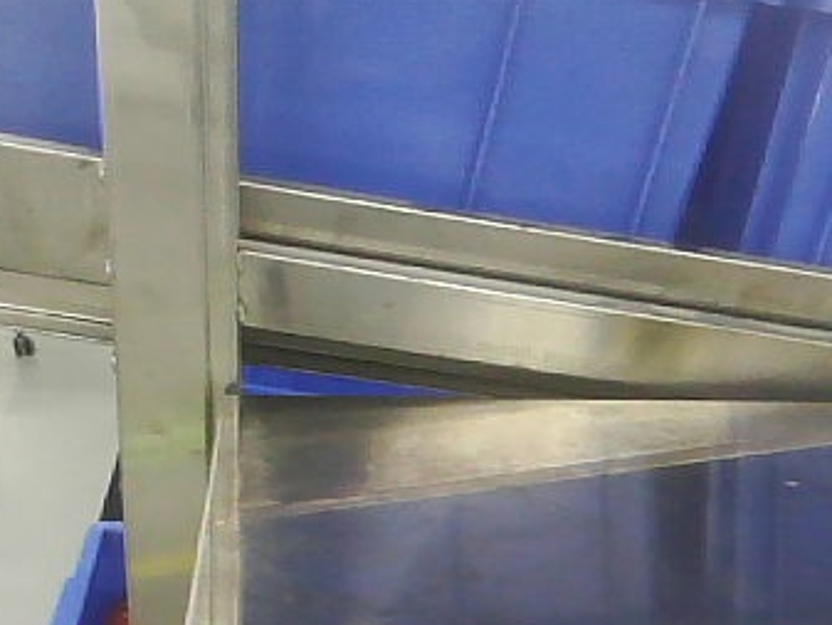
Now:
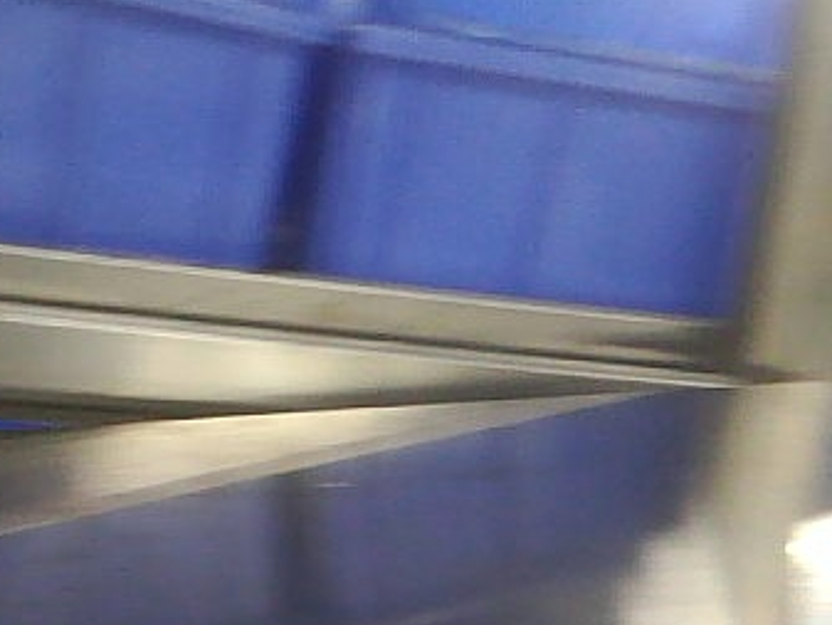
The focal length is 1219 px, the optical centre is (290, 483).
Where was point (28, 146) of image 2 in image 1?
[456, 111]
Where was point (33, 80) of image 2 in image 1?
[473, 42]
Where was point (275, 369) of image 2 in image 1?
[693, 352]
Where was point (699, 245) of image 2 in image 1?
out of view
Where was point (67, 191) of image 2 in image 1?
[489, 157]
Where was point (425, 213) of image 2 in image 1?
out of view
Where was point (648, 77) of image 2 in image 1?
out of view
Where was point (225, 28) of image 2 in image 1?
out of view
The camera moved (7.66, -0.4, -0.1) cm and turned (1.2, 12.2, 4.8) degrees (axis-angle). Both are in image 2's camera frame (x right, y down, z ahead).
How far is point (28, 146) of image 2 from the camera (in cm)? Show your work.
Match in image 1: (456, 111)
Lens distortion: small
With the camera's turn undone = (456, 111) rotated by (-1.2, -12.2, -4.8) degrees = (165, 138)
Shift in x = 165 - 28 = 137 px
Pixels from centre = 165 - 290 = -125 px
Depth = (focal length * move right - pixels from centre * move ahead) / shift = (1219 * 7.66 - (-125) * (-0.1)) / 137 = (9337.54 - 12.5) / 137 = 9325.04 / 137 = 68.1 cm
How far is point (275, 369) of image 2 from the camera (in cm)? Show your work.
Match in image 1: (693, 352)
Lens distortion: small
With the camera's turn undone = (693, 352) rotated by (-1.2, -12.2, -4.8) degrees = (409, 362)
Shift in x = 409 - 275 = 134 px
Pixels from centre = 409 - 290 = 119 px
Depth = (focal length * move right - pixels from centre * move ahead) / shift = (1219 * 7.66 - 119 * (-0.1)) / 134 = (9337.54 - (-11.9)) / 134 = 9349.44 / 134 = 69.8 cm
